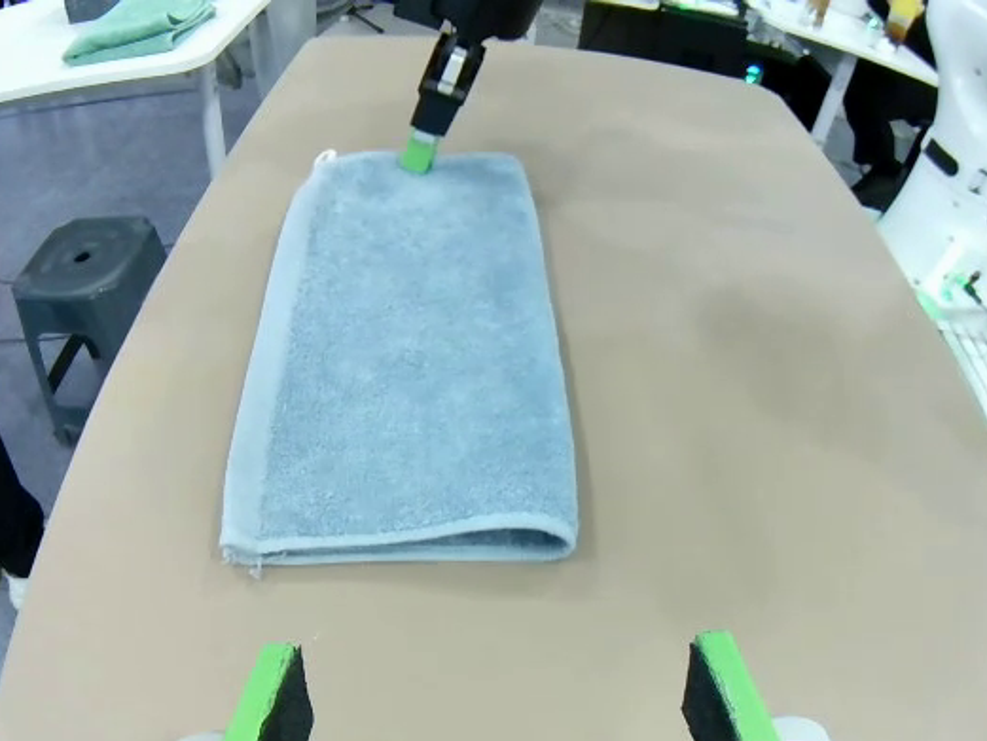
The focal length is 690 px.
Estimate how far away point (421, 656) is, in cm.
28.8
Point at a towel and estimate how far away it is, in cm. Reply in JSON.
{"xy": [404, 434], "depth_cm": 35.5}
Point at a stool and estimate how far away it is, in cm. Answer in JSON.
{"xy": [84, 285], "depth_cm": 108.0}
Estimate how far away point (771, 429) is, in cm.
38.9
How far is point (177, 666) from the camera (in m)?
0.271
